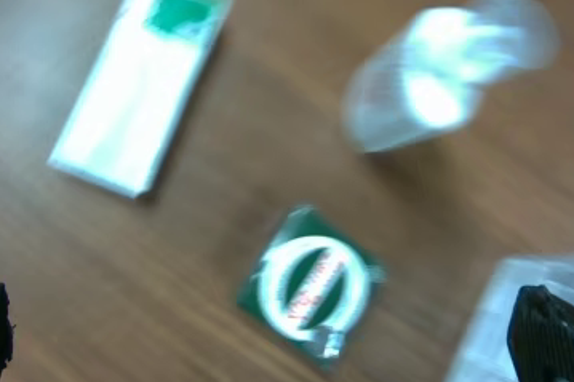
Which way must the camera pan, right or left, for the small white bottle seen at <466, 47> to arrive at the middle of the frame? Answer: right
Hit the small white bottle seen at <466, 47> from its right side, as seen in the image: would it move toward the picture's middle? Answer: yes
